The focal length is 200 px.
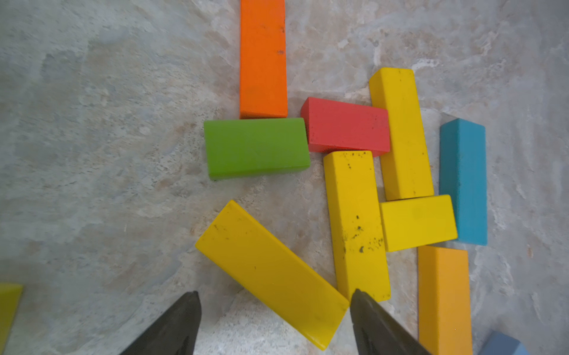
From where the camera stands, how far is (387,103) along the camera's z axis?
142 millimetres

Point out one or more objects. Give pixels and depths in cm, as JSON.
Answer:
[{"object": "green block", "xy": [257, 147], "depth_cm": 11.2}, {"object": "tilted long yellow block", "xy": [270, 274], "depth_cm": 10.4}]

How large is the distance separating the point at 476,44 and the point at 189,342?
1.020ft

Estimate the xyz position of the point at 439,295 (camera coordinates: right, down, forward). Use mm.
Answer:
(109, 68, 132)

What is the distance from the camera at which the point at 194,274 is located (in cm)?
11.0

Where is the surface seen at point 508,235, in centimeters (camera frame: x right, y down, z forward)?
(19.8, 3.9, 16.9)

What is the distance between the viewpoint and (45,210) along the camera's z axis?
0.097 meters

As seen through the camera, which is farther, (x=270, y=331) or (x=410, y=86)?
(x=410, y=86)

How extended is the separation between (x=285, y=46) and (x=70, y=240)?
0.515 ft

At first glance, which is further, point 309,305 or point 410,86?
point 410,86

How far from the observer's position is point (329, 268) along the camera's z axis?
12.8 centimetres

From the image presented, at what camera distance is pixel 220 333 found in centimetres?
10.9

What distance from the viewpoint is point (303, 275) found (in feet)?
0.350

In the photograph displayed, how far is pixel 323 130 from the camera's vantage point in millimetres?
124

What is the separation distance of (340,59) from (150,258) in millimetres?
176

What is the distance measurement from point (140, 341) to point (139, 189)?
71 millimetres

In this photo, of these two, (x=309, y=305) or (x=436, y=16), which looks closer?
(x=309, y=305)

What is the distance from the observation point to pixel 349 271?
118mm
